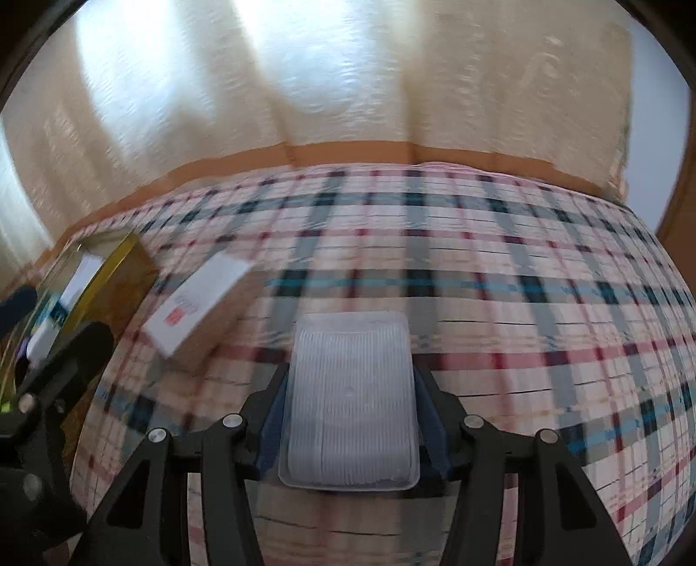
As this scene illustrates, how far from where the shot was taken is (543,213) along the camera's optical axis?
0.21m

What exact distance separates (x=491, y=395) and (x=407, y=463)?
59 millimetres

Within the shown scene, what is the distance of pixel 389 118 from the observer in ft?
0.79

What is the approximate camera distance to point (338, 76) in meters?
0.20

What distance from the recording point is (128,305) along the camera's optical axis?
166 mm

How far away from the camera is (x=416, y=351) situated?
13.5 centimetres

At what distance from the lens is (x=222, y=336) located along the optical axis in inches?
5.91

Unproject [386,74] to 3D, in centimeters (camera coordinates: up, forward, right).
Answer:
(22.7, 19.7, 3.5)

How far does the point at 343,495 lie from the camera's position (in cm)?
9.3

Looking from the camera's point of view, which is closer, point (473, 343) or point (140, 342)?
point (473, 343)

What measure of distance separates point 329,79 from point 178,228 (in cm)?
23.5

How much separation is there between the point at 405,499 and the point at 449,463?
4.7 centimetres

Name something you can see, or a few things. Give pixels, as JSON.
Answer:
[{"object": "orange band", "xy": [349, 151]}, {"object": "clear ribbed plastic box", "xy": [349, 400]}]

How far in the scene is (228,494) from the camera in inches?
1.78

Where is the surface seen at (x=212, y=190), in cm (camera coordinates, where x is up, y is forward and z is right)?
(14.8, 30.5, -18.8)

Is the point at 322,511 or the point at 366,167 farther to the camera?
the point at 366,167

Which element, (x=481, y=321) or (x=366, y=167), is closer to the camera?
(x=481, y=321)

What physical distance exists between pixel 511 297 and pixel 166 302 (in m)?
0.22
